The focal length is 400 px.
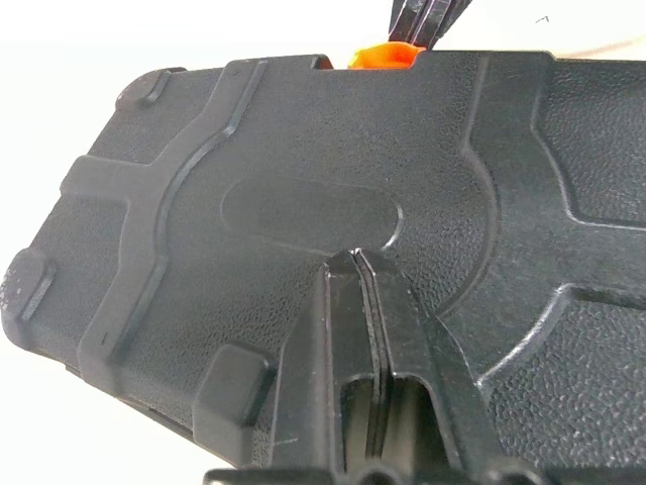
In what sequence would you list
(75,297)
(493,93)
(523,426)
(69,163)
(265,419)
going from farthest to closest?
(69,163)
(75,297)
(493,93)
(265,419)
(523,426)

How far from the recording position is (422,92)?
0.14 metres

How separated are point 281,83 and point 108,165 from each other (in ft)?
0.29

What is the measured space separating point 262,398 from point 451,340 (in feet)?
0.21

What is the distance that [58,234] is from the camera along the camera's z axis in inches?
7.10

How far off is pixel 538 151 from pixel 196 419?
131 millimetres

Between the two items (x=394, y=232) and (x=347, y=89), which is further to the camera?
(x=347, y=89)

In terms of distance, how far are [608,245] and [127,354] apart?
15.0 cm

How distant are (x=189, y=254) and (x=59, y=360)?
0.07 metres

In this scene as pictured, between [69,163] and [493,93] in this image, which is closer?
[493,93]

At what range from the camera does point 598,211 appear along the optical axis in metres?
0.10

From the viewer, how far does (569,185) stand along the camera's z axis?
0.11 meters

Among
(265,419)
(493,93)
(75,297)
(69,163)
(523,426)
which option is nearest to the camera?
(523,426)

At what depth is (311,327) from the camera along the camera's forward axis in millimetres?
67

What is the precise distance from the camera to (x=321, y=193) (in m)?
0.14

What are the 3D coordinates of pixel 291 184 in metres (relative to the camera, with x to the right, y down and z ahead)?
(-0.011, -0.021, 0.141)

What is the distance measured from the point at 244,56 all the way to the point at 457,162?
153 millimetres

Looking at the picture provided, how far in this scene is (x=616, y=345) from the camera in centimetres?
8.9

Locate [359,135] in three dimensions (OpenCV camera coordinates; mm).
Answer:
(13, -38, 141)

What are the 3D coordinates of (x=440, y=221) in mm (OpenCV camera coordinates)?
(34, -6, 116)

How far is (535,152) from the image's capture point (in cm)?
11.9

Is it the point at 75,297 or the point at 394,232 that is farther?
the point at 75,297

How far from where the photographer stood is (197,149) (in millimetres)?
167
